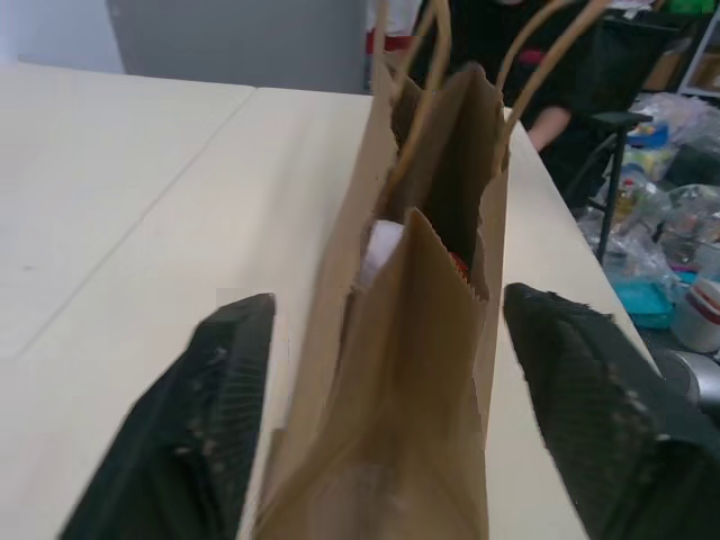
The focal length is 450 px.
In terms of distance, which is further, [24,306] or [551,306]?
[24,306]

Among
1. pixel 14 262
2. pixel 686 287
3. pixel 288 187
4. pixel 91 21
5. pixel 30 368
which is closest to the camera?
pixel 30 368

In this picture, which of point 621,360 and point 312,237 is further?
point 312,237

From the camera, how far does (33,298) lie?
28.4 cm

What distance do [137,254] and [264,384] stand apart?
28.3cm

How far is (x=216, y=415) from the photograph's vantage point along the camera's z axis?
6.3 cm

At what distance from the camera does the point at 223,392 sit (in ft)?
0.215

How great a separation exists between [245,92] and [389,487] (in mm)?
592

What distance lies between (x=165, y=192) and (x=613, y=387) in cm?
40.5

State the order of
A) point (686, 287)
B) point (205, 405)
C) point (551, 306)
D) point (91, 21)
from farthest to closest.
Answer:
point (686, 287)
point (91, 21)
point (551, 306)
point (205, 405)

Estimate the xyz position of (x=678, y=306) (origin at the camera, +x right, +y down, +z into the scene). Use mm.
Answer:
(867, 94, 1192)

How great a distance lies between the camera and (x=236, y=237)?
1.145 ft

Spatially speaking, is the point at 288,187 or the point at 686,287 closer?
the point at 288,187

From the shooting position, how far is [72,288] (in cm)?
29.4

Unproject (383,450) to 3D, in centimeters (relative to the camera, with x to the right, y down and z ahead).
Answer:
(0.9, 7.4, 18.3)

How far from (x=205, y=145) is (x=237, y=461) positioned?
18.44 inches

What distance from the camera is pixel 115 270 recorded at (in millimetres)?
311

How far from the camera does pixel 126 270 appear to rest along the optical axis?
31.2cm

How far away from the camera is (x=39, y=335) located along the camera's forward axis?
0.858ft

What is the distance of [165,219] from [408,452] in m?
0.281

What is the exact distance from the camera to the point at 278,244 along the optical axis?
0.345 metres

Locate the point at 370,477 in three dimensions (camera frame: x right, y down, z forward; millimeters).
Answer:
(4, 86, 184)

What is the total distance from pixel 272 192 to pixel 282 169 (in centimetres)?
5.2
